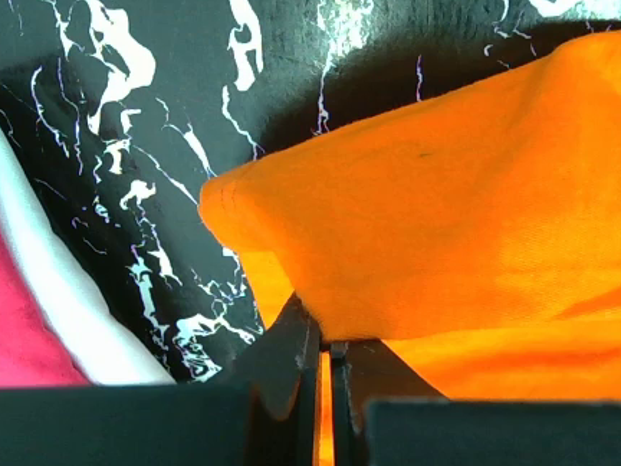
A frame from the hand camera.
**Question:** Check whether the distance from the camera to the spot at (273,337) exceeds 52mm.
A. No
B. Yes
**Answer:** B

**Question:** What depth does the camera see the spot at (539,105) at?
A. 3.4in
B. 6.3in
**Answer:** B

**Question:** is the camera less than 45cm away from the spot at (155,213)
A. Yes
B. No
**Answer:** A

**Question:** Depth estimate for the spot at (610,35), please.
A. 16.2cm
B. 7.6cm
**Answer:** A

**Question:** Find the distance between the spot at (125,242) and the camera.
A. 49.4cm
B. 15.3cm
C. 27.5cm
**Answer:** C

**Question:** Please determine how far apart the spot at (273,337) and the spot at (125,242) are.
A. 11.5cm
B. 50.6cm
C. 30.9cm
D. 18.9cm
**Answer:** D

